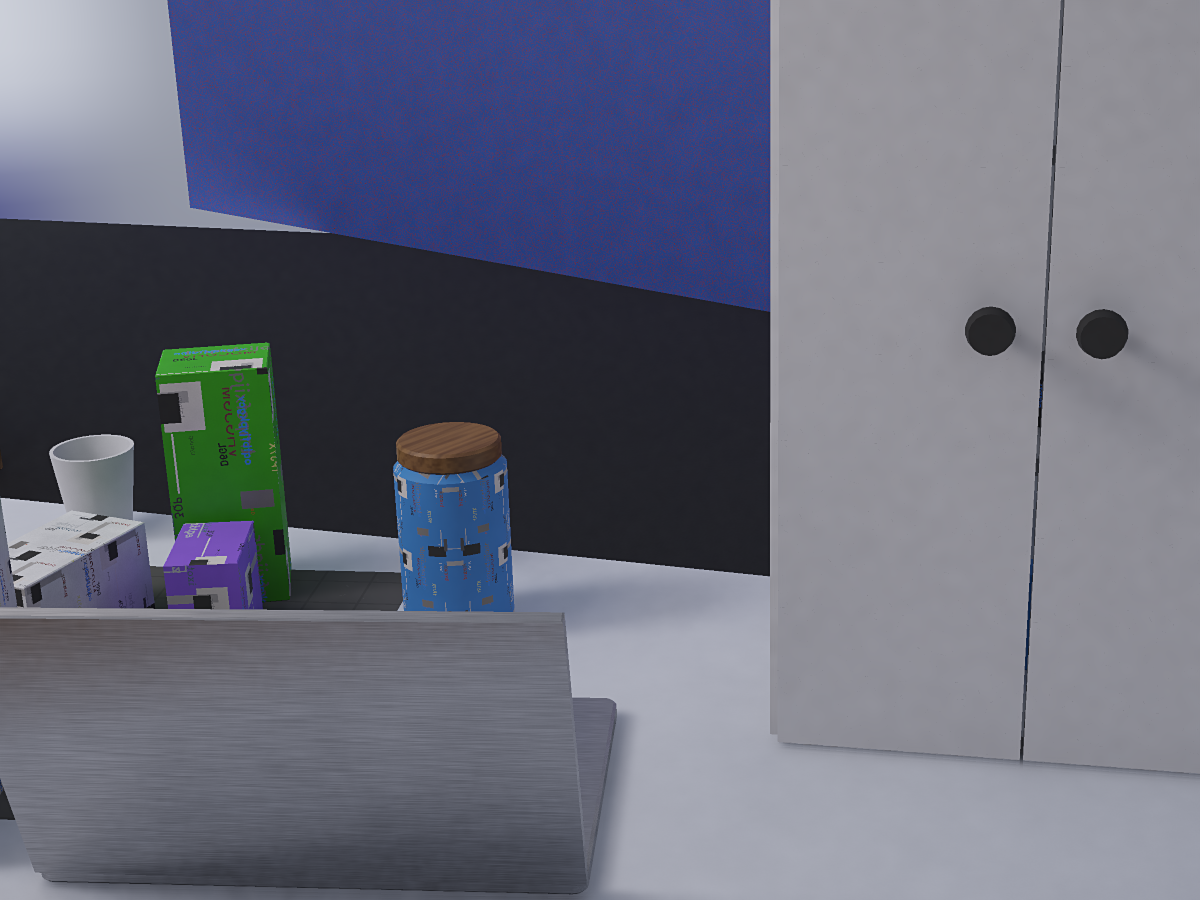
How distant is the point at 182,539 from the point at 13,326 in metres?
4.121

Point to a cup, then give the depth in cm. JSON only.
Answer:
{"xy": [96, 474], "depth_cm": 144.2}

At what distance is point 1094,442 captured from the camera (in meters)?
1.011

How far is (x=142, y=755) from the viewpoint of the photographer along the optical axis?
0.929 metres

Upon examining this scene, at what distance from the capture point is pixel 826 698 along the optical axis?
1101 mm

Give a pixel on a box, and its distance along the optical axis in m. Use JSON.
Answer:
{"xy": [226, 448], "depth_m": 1.308}

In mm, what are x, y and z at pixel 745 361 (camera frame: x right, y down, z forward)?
(376, -229, 4573)

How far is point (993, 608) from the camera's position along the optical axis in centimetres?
105.8

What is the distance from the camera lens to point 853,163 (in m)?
0.987

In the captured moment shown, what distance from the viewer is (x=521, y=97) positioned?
5429 mm

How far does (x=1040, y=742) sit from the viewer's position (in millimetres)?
1081

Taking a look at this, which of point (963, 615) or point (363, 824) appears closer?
point (363, 824)

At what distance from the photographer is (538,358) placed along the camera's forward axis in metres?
4.658

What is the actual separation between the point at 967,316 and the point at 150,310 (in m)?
4.543

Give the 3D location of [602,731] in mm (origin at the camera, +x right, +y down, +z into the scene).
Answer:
(2, 178, 1119)

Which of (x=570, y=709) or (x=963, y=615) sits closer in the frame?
(x=570, y=709)

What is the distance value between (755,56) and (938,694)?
3.936 metres

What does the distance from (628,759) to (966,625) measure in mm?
226

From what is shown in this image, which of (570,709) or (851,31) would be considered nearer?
(570,709)
